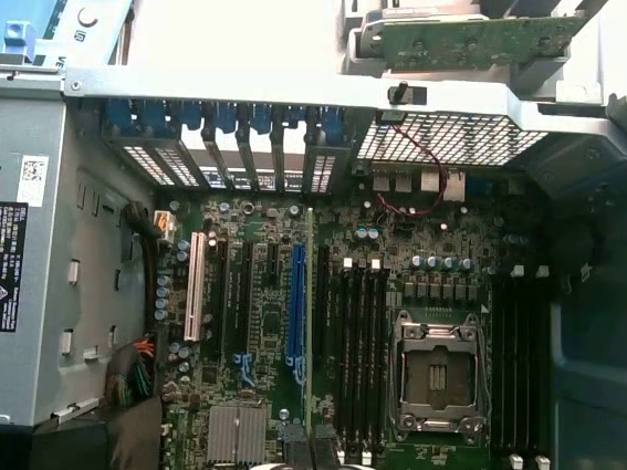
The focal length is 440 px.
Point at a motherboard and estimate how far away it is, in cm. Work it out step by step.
Pixel: (363, 317)
Endpoints: (159, 350), (547, 346)
Size in the image = √((547 − 159)² + (350 − 346)²) = 388 px
Actual size ≈ 31.1 cm
Depth = focal length × actual size ÷ size in the image = 440 × 31.1 ÷ 388 = 35.3 cm
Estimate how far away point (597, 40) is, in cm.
40.0
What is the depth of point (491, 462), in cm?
34.2
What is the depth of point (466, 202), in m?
0.363
